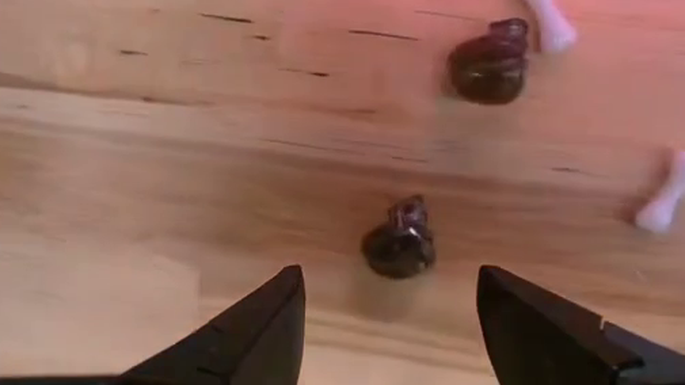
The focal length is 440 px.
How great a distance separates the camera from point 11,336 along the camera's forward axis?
14.5 cm

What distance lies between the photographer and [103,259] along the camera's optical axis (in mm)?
139

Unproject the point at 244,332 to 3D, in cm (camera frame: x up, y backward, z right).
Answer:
(-2.2, -6.9, -1.5)

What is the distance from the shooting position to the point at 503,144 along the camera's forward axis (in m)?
0.13

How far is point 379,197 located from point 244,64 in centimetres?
5.5

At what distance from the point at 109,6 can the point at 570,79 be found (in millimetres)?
133

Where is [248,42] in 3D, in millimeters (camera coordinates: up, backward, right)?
(43, -127, -26)

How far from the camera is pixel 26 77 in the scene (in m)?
0.13

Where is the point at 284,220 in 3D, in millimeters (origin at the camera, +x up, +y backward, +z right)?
(-9, -134, -18)

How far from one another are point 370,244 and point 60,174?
97 mm

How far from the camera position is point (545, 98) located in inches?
4.91

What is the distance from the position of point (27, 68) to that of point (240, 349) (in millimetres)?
119

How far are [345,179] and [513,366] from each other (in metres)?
0.07

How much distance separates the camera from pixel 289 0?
12.5 centimetres

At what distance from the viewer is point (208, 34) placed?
12.8 centimetres

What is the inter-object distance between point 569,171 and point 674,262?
44 millimetres

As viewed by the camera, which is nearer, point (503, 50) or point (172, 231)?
point (503, 50)

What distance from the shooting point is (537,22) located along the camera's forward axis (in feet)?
0.40

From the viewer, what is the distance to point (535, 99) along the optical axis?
0.410 feet
